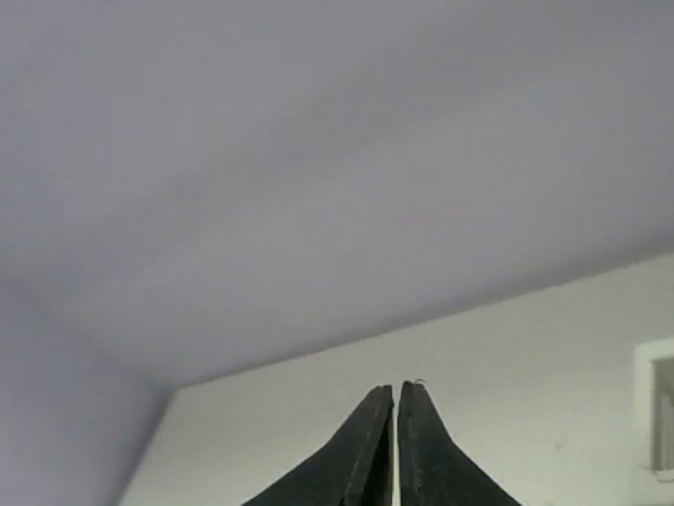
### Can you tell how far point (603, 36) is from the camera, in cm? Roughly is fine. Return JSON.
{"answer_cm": 48}

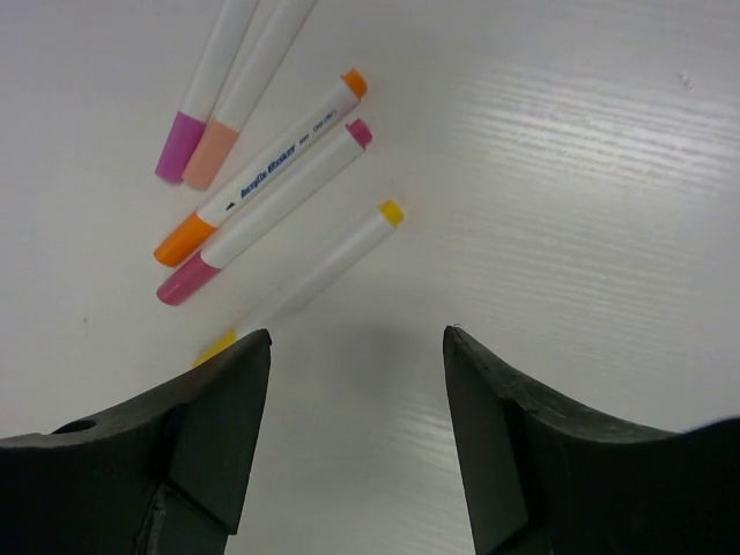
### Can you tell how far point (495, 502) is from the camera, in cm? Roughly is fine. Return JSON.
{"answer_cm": 9}

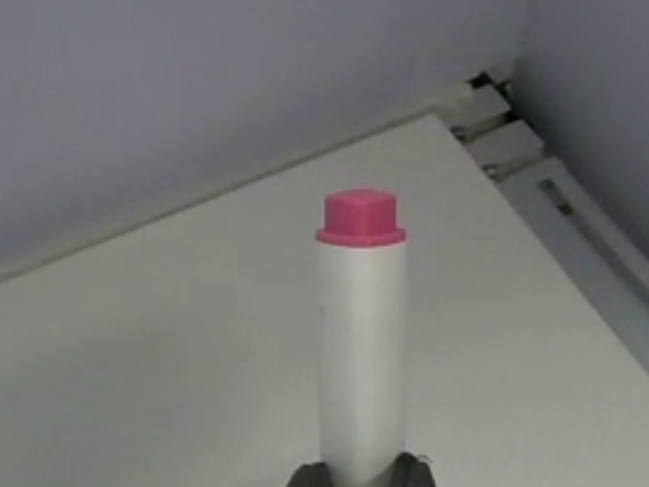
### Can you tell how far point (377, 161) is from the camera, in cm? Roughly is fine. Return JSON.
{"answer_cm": 46}

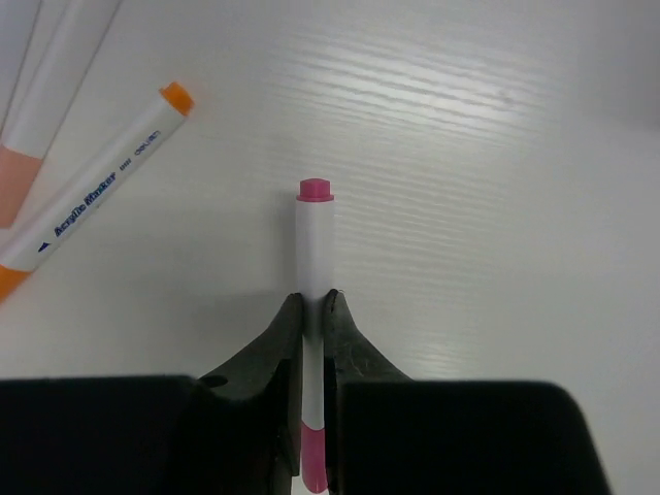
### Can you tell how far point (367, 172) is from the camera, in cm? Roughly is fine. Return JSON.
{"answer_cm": 16}

